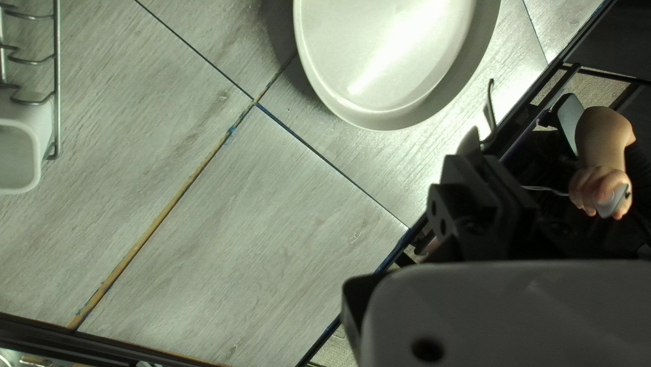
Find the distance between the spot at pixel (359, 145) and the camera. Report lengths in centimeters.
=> 43.8cm
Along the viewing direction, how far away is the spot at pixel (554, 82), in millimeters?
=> 543mm
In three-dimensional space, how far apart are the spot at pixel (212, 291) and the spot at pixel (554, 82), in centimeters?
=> 55.9cm
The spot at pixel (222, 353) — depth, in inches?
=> 18.9in
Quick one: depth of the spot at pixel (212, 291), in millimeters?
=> 430mm
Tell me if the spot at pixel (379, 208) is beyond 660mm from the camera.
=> Nope
